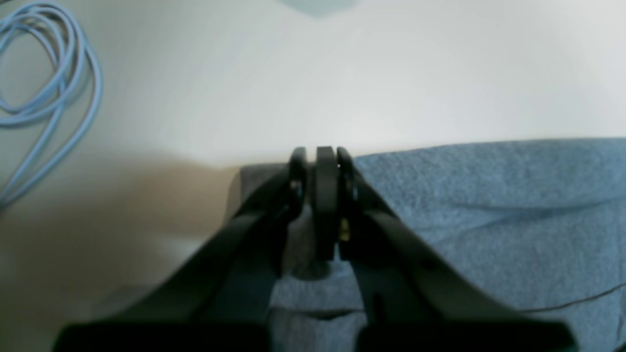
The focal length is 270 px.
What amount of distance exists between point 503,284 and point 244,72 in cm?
24.9

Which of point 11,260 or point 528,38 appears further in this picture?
point 528,38

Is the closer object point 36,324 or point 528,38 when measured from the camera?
point 36,324

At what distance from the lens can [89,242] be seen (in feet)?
0.60

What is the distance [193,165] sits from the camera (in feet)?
0.65

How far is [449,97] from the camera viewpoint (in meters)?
0.23

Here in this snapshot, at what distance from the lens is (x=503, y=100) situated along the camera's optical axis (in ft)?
0.77

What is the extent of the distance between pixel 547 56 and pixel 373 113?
0.19 meters

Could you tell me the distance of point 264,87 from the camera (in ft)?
0.69

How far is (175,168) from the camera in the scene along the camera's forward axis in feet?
0.64

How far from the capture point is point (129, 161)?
0.635ft

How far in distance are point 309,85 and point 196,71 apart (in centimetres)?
8.9

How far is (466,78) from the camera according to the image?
23.3 centimetres

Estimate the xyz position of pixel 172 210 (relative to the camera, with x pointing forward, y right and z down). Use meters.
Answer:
(0.191, -0.105, 0.023)

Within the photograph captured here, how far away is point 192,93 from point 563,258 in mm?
307

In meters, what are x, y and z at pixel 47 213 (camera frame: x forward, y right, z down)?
(0.185, -0.191, 0.025)

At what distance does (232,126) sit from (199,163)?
0.121 ft

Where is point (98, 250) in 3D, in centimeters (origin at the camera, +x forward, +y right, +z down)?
(18.4, -15.3, 5.0)

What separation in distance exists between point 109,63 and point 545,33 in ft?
1.27

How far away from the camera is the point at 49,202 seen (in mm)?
186
